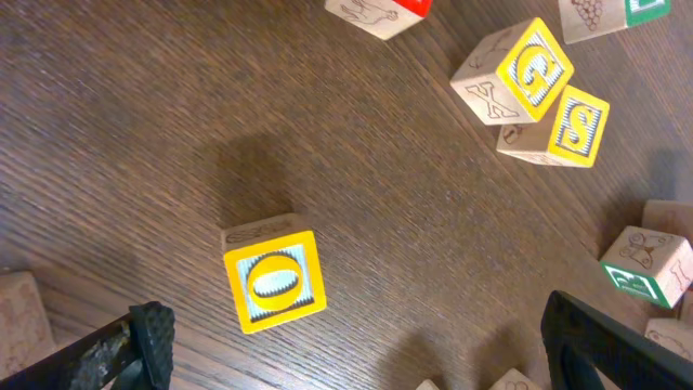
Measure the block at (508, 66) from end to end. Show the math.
Real size ≈ 4.3 cm
Edges: (484, 39), (546, 110)
Apparent size = √((546 − 484)² + (110 − 39)²) = 94 px
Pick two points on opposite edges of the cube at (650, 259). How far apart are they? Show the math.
Real size ≈ 4.1 cm
Edges: (636, 296), (661, 233)
Apparent size = √((661 − 636)² + (296 − 233)²) = 68 px
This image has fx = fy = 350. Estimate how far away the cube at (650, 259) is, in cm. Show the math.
Distance = focal length × real size / apparent size = 350 × 4.1 / 68 = 21.1 cm
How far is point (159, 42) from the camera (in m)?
0.12
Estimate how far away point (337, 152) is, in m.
0.15
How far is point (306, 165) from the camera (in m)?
0.15
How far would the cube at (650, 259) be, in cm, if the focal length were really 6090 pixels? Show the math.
Distance = focal length × real size / apparent size = 6090 × 4.1 / 68 = 367.2 cm
